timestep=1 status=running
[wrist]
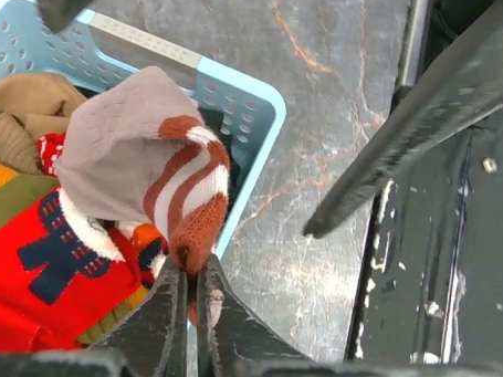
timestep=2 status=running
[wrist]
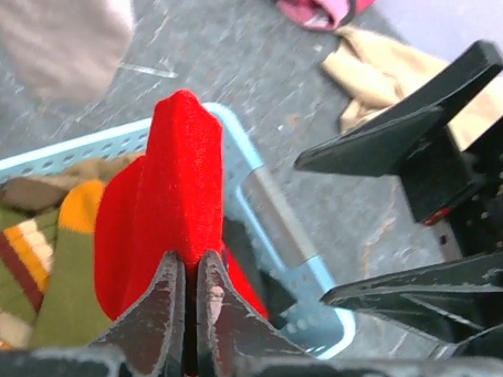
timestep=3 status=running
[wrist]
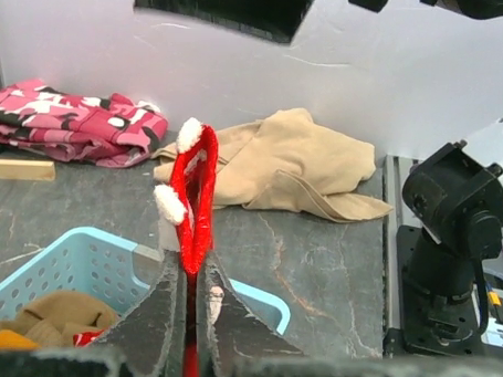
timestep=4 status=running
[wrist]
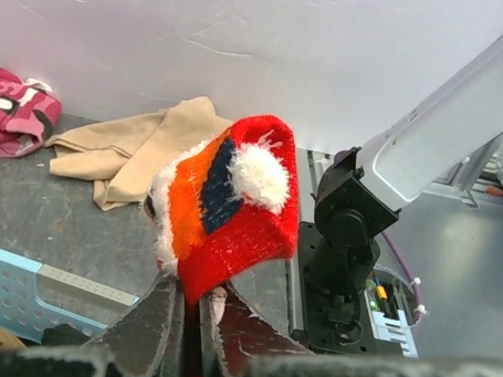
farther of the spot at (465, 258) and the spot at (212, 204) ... The spot at (465, 258).
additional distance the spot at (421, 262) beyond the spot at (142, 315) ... 0.540m.
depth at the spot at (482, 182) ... 0.849m.
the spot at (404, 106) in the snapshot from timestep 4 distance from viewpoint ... 0.771m.
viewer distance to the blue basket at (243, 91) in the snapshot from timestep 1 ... 0.308m.
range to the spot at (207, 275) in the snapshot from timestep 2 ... 0.119m.
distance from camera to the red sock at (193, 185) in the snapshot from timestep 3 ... 0.149m.
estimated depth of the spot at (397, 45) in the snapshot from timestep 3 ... 0.718m.
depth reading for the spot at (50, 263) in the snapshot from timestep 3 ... 0.392m.
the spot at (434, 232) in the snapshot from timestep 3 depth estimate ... 0.459m.
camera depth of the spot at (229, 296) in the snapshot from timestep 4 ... 0.104m.
